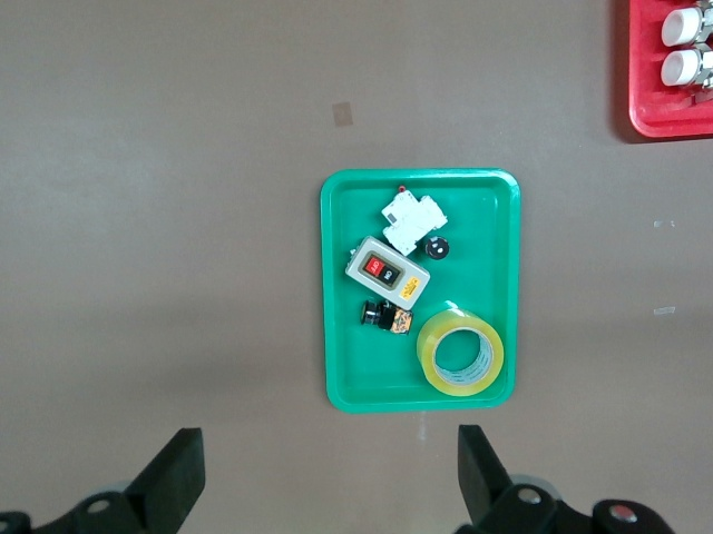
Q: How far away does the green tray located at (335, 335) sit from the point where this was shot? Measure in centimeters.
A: 58.0
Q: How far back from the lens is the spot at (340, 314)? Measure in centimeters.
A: 58.8
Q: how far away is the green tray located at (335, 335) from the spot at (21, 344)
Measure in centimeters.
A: 44.2
